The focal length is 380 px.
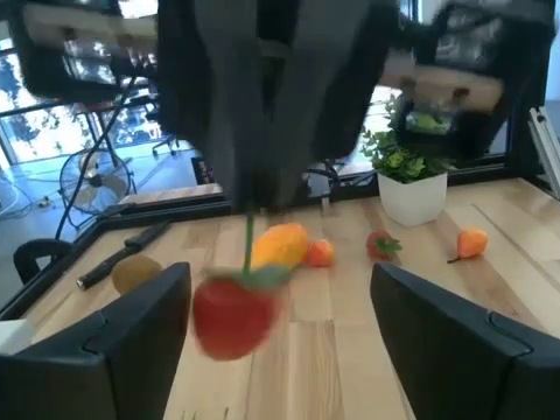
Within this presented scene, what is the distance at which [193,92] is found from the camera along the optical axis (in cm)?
11.9

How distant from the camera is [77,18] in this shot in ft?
0.403

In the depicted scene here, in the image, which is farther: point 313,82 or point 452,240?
point 452,240

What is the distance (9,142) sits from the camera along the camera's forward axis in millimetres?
3959

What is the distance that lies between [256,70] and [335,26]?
29 millimetres

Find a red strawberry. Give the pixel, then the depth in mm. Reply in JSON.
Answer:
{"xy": [232, 317], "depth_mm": 100}

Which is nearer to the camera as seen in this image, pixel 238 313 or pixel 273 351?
pixel 238 313

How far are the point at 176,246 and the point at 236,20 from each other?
51.9 centimetres

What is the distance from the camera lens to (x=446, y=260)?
444mm

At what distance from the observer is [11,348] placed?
8.09 inches

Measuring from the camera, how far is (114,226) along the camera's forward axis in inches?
27.16

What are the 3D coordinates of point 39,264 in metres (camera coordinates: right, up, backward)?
(-0.391, -0.088, -0.582)

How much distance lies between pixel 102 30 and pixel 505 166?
647 millimetres

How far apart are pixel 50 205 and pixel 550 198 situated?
410.8cm

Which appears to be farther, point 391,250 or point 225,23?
point 391,250

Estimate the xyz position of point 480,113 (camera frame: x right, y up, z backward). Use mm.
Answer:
(76, 37, -150)

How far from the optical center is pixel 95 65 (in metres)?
0.141

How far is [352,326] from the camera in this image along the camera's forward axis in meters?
0.370
